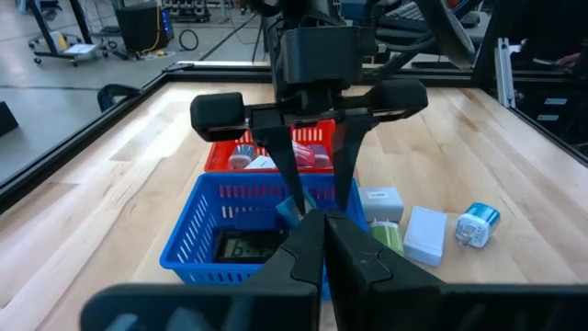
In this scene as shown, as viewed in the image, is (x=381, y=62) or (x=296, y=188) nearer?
(x=296, y=188)

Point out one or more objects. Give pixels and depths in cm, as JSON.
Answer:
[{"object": "red tray", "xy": [217, 156], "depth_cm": 34.0}]

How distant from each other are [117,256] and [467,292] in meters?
0.319

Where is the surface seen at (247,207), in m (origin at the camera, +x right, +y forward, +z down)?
(-0.051, 0.309, 0.040)

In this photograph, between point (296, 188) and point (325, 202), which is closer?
point (296, 188)

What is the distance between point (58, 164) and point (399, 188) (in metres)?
0.454

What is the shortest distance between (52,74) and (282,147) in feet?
13.716

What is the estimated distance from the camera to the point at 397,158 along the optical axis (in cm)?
42.6

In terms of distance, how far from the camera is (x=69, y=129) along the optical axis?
221.3 cm

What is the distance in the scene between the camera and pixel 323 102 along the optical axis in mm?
237

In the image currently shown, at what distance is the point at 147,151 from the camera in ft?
1.435

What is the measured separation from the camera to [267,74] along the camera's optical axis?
69.3 cm

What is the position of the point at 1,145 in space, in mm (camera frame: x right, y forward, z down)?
(-2021, 2019, -154)

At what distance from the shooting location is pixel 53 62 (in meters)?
3.608

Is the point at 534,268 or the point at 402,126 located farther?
the point at 402,126

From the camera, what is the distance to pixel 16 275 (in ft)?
0.864

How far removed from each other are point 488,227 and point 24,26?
596.6cm

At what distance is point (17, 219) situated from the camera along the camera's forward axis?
1.052 feet
